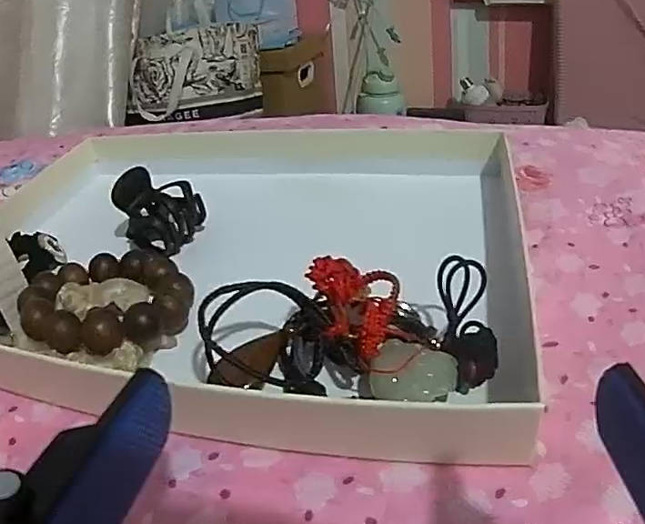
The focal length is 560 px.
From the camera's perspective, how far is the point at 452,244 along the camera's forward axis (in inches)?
11.98

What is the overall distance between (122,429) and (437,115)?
1276 mm

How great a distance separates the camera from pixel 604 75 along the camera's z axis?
103.6cm

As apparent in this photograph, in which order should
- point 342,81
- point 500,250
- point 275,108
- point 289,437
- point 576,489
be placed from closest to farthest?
point 576,489 < point 289,437 < point 500,250 < point 275,108 < point 342,81

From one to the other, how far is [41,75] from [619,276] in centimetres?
81.8

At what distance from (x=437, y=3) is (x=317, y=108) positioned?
1.228 ft

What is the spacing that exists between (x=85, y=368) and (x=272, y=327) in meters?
0.092

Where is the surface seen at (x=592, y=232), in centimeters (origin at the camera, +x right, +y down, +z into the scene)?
(15.2, -1.5, 29.0)

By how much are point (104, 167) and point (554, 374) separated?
374mm

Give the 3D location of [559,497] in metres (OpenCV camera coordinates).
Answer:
(0.077, 0.081, 0.165)

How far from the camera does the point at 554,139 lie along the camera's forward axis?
0.392 metres

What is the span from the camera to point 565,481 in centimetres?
16.9

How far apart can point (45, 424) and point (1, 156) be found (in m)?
0.411

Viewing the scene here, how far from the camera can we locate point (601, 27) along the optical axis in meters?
0.995

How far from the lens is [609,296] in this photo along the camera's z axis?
24.7cm

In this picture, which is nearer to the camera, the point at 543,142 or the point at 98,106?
the point at 543,142

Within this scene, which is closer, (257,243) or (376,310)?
(376,310)

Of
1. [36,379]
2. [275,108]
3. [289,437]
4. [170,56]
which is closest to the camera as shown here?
[289,437]

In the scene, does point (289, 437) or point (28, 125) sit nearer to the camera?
point (289, 437)

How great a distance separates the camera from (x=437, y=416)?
0.563 ft

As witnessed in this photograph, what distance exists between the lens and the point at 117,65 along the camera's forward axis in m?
0.809

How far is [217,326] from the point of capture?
0.871ft

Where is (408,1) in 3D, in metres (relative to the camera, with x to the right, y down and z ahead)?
(0.190, -0.601, 1.185)
